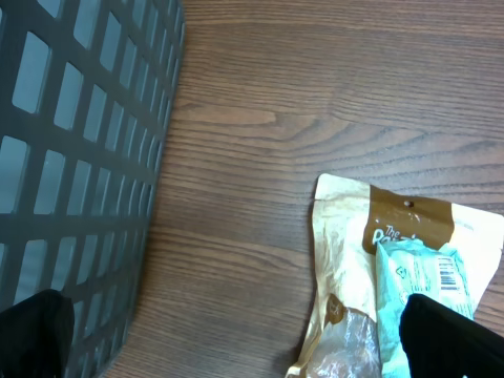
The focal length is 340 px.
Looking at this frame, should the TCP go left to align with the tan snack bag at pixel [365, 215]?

No

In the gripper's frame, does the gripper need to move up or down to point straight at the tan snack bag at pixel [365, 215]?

down

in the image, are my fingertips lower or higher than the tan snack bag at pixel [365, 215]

Lower

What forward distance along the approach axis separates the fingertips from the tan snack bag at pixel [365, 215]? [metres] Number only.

0.165

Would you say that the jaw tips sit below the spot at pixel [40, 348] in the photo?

No

